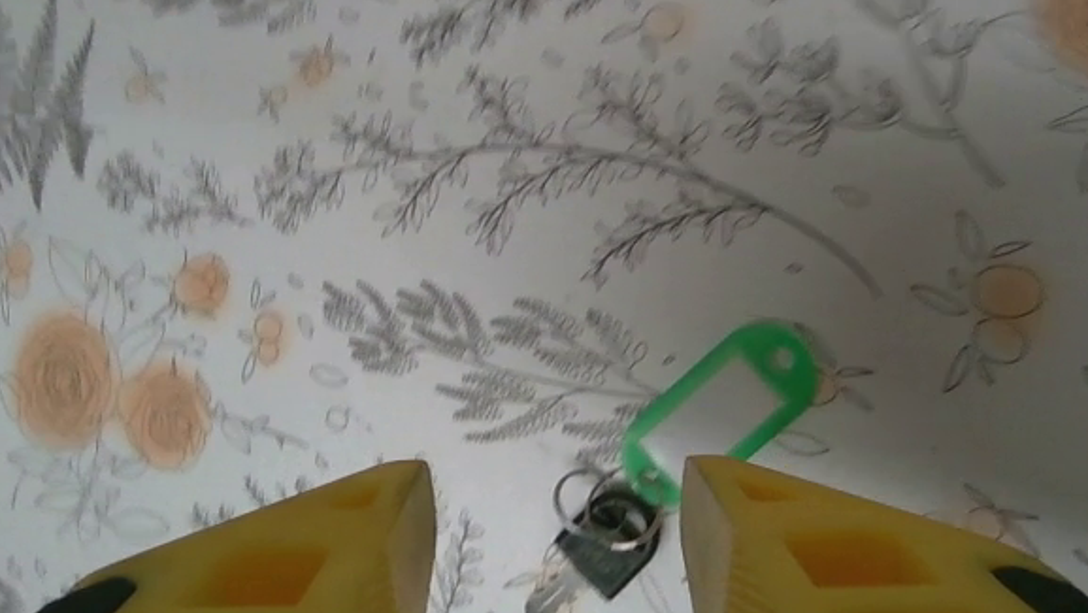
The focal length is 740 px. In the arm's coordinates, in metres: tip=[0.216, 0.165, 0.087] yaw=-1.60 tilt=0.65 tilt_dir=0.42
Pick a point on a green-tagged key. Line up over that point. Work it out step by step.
Green-tagged key: pixel (604, 553)
Going straight down, the gripper lands at: (660, 414)
Gap right in the picture ≈ -0.013 m
Gap up in the picture ≈ -0.031 m
Picture right, in the arm's axes = (cos(yaw), sin(yaw)) = (cos(-1.60), sin(-1.60)) = (-0.029, -1.000)
Picture up, in the arm's axes = (-sin(yaw), cos(yaw)) = (1.000, -0.029)
Move = gap right × picture right + gap up × picture up = -0.013 × (-0.029, -1.000) + (-0.031) × (1.000, -0.029) = (-0.031, 0.014) m
Goal = tip + move = (0.216, 0.165) + (-0.031, 0.014) = (0.185, 0.179) m
Distance to move = √((-0.031)² + 0.014²) = 0.034 m
Lined up before moving (within 0.02 m)? 0.034 ≥ 0.02, so no
